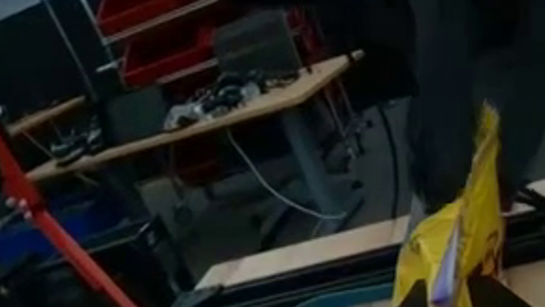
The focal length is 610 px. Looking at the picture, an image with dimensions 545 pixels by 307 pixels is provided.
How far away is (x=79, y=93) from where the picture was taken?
13.679ft

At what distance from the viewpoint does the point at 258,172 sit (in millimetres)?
3197

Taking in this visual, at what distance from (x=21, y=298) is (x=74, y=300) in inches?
9.44

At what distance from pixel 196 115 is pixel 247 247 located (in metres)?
0.752

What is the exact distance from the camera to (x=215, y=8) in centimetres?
361.2

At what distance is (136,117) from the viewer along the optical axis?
3.023m

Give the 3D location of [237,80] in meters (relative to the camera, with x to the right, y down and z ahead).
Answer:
(-0.147, -0.338, 2.960)

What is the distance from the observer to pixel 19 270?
2.718 meters

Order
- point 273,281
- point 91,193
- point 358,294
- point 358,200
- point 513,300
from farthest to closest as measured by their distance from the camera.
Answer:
point 91,193
point 358,200
point 273,281
point 358,294
point 513,300

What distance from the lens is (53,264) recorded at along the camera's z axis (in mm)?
2604

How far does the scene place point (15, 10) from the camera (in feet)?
14.907

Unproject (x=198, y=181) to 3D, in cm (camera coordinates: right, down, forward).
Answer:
(-42.6, 17.6, 379.2)

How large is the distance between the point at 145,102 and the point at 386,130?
169.0cm

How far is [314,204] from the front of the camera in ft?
10.470

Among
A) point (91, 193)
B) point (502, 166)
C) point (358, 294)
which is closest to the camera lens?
point (502, 166)

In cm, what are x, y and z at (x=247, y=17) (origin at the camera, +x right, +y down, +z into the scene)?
(-11.5, -70.2, 332.2)

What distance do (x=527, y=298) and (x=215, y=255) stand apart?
2810 millimetres

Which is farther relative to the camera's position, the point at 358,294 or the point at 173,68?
the point at 173,68

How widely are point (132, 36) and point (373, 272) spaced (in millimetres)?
3371

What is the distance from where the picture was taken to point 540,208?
597 mm

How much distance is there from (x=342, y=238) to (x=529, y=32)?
66.5 cm

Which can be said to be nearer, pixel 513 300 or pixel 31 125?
pixel 513 300
